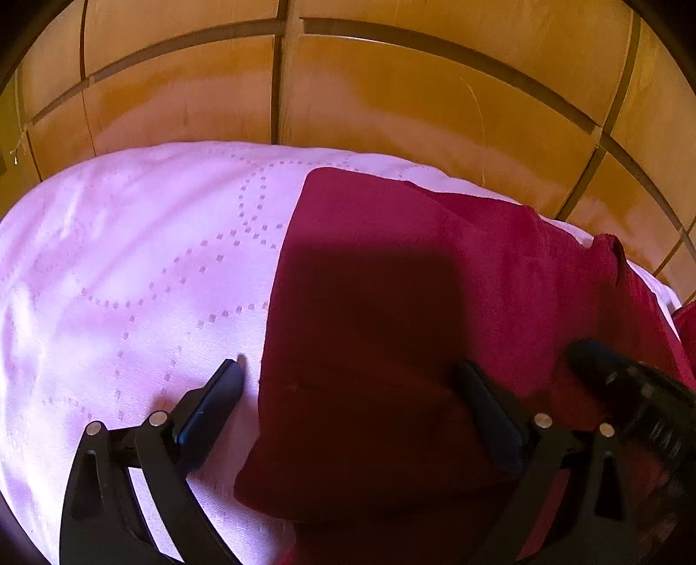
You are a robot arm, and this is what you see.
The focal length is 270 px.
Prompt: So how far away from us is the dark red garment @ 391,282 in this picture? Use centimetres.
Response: 12.3

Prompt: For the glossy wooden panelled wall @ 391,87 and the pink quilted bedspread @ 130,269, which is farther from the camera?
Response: glossy wooden panelled wall

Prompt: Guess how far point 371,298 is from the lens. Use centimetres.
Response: 11.6

